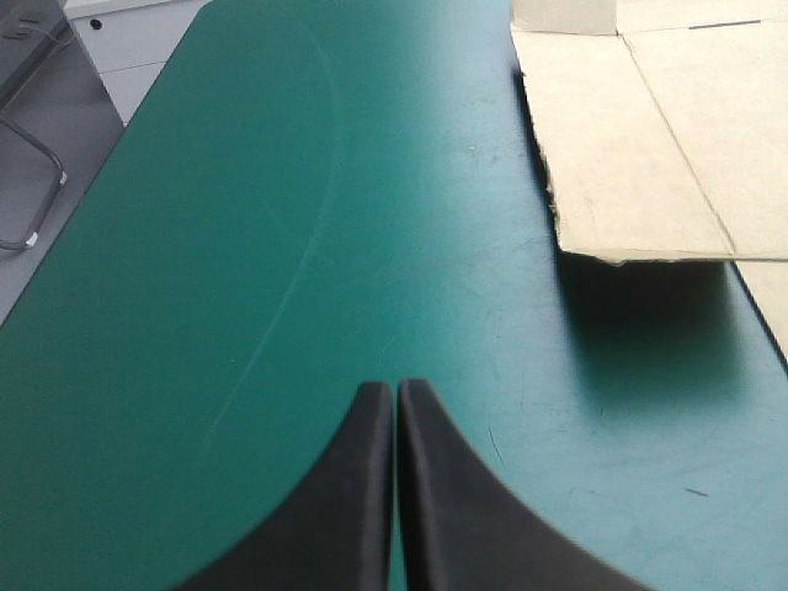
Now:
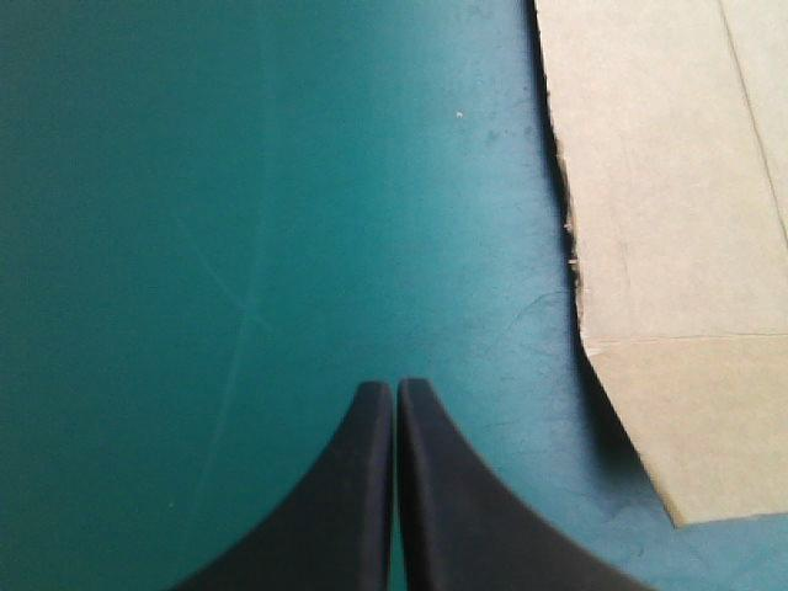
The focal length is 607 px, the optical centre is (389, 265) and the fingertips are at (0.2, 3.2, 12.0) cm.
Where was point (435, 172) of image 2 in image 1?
[454, 177]
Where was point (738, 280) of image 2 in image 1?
[674, 221]
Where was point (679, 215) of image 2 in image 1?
[629, 187]
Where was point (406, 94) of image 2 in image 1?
[435, 139]
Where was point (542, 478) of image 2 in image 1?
[532, 341]
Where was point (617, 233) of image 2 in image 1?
[584, 193]
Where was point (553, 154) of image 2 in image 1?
[537, 154]
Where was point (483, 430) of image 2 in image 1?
[485, 315]
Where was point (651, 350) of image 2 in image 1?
[613, 258]
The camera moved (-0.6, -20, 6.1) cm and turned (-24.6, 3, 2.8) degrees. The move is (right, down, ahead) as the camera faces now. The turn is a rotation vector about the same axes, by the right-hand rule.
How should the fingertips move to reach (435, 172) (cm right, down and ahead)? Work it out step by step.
Same point in image 1: (454, 177)
Lens distortion: small
Corrected for the turn = (454, 177) rotated by (24.6, -3, -2.8) degrees = (418, -129)
Disparity in y = -129 - 172 = -301 px
Pixels from centre = -129 - 265 = -394 px
Depth = (focal length * move down - pixels from centre * move ahead) / disparity = (607 * (-20) - (-394) * 6.1) / (-301) = (-12140 - (-2403.4)) / (-301) = -9736.6 / (-301) = 32.3 cm
Right of the camera = (x - centre x) * depth / focal length = (435 - 389) * 32.3 / 607 = 2.4 cm
Down from the camera = (y - centre y) * depth / focal length = (172 - 265) * 32.3 / 607 = -4.9 cm
Offset = (right, down, depth) - fingertips = (2.4, -4.9, 32.3) - (0.2, 3.2, 12.0) = (2.2, -8.1, 20.3) cm
If I closed now, would that point be between the fingertips? no
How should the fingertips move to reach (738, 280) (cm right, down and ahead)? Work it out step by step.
Same point in image 1: (674, 221)
Lens distortion: small
Corrected for the turn = (674, 221) rotated by (24.6, -3, -2.8) degrees = (663, -79)
Disparity in y = -79 - 280 = -359 px
Pixels from centre = -79 - 265 = -344 px
Depth = (focal length * move down - pixels from centre * move ahead) / disparity = (607 * (-20) - (-344) * 6.1) / (-359) = (-12140 - (-2098.4)) / (-359) = -10041.6 / (-359) = 28.0 cm
Right of the camera ≈ 15.9 cm
Down from the camera ≈ 0.7 cm
Offset = (right, down, depth) - fingertips = (15.9, 0.7, 28.0) - (0.2, 3.2, 12.0) = (15.7, -2.5, 16.0) cm
If I closed now, would that point be between the fingertips? no
